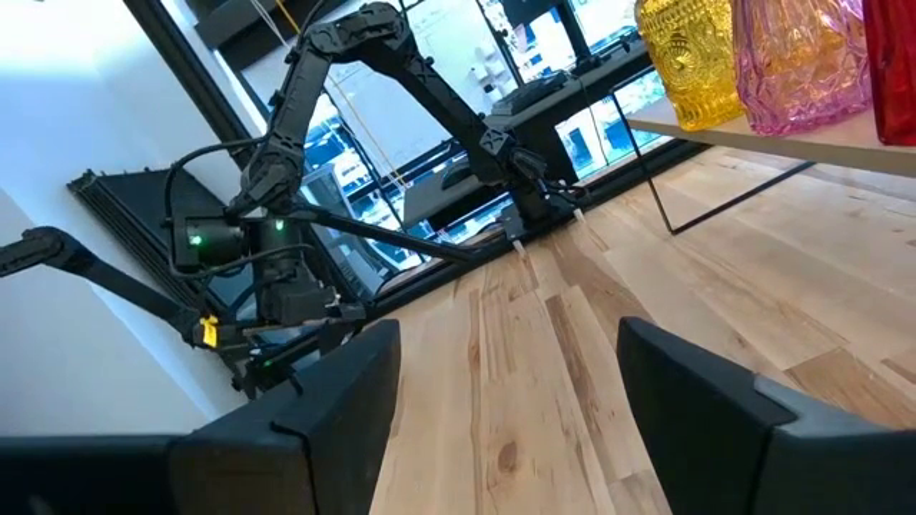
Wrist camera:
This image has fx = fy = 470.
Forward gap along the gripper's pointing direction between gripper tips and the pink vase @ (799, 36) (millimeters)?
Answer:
152 mm
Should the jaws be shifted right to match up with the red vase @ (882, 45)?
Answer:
yes
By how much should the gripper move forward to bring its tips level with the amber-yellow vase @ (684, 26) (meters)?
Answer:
0.25 m
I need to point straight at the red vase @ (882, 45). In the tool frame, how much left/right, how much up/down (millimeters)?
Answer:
right: 142 mm; up: 70 mm
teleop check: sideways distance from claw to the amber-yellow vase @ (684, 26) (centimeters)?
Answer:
right: 14 cm
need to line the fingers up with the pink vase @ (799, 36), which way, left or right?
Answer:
right
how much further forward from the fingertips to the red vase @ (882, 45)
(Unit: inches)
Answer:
4 in
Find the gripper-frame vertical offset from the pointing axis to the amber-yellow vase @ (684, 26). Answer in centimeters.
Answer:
up: 9 cm
